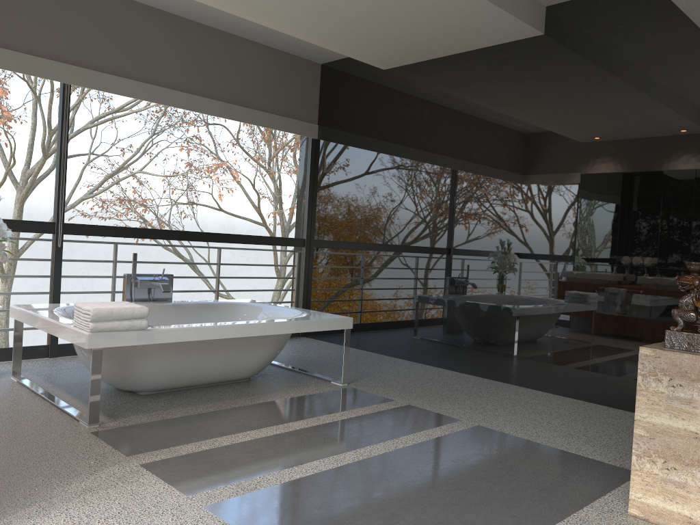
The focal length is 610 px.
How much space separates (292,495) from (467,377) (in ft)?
9.33

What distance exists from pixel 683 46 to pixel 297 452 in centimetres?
359

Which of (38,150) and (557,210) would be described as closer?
(557,210)

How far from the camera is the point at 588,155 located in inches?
176

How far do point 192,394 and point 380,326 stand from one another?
2.35 meters

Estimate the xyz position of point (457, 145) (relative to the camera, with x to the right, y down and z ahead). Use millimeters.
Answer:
(943, -974, 5310)

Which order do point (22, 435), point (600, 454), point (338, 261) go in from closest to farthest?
point (22, 435), point (600, 454), point (338, 261)

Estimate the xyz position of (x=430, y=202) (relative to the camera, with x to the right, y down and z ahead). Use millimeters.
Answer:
(729, -488, 5504)

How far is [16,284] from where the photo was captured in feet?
19.3

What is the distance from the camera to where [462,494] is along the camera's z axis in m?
2.60

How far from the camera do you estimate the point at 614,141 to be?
4.34m

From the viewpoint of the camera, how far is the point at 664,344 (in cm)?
249

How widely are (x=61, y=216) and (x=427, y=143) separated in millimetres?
3171

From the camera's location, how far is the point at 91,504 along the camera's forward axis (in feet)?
7.55

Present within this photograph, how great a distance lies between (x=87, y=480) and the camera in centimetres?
251

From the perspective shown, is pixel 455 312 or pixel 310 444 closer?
pixel 310 444

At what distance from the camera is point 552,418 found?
12.9 feet

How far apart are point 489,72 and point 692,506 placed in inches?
147

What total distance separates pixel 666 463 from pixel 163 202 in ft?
19.4

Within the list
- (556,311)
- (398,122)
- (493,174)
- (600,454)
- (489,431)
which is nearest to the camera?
(600,454)

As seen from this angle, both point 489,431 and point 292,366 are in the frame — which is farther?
point 292,366

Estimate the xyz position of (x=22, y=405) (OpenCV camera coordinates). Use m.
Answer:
(-1.90, 0.86, 3.52)

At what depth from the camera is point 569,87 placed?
4.59 meters
